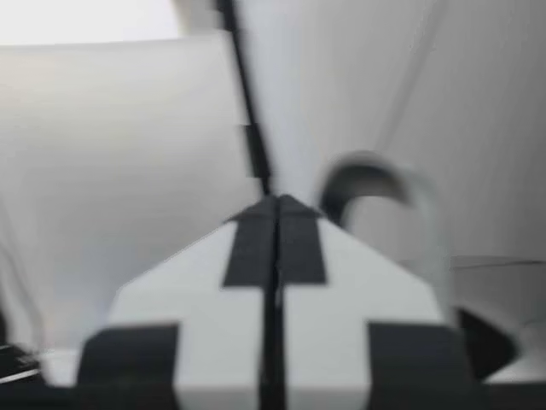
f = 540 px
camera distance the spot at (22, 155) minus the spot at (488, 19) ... 499 millimeters
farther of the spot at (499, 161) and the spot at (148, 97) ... The spot at (148, 97)
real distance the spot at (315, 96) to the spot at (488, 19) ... 275 millimeters
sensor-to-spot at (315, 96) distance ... 676 millimeters
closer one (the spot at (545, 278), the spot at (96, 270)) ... The spot at (545, 278)
